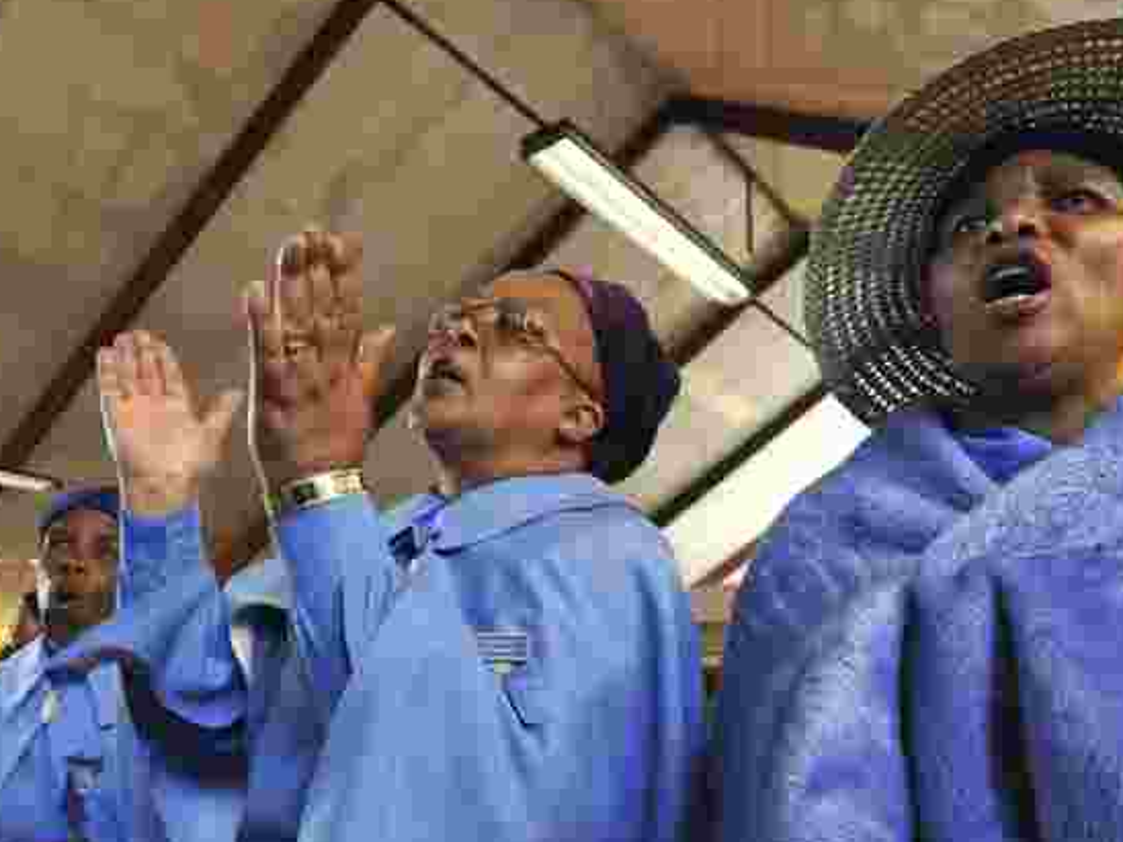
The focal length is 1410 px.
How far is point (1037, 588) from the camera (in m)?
0.728
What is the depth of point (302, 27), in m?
5.277
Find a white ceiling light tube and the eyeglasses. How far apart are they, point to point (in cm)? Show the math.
White ceiling light tube: pixel (634, 212), depth ≈ 468.2 cm
Eyeglasses: pixel (509, 330), depth ≈ 120.3 cm
Gap across the image ≈ 104.0 cm
Depth gap = 468.2 - 120.3 = 347.9 cm
Distance = √(gap across the image² + depth gap²) = √(104.0² + 347.9²) = 363.1 cm
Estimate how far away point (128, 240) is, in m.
5.944
